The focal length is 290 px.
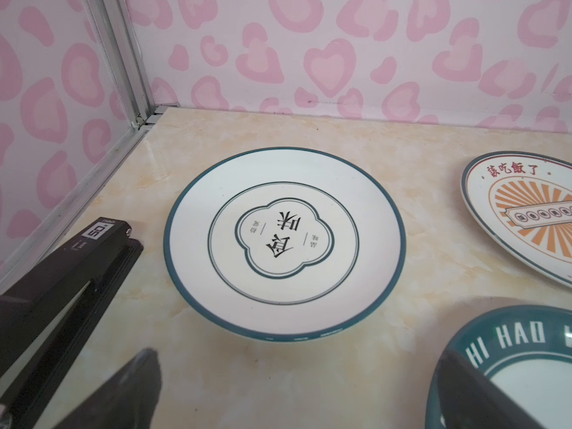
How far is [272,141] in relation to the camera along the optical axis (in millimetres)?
371

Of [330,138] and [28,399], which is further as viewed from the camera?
[330,138]

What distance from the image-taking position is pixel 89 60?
0.38 metres

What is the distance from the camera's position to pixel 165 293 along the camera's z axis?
22.8cm

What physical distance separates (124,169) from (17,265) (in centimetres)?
13.3

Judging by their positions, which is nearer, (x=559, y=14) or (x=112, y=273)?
(x=112, y=273)

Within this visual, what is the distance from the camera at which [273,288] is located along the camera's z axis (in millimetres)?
224

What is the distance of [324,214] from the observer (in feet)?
0.91

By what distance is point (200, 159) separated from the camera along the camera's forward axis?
0.34 meters

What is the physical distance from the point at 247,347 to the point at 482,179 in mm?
287

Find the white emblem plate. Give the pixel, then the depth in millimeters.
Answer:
[284,244], 254 millimeters

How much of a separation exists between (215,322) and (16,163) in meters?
0.28

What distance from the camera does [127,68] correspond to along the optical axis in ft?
1.35

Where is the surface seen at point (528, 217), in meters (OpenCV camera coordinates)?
(0.237, 0.002, 0.276)

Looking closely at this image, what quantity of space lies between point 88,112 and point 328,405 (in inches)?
16.49

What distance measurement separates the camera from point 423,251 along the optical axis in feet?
0.83

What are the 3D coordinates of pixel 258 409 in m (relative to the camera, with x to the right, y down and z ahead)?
(-0.016, 0.108, 0.178)

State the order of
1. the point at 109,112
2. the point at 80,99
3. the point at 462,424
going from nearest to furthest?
1. the point at 462,424
2. the point at 80,99
3. the point at 109,112
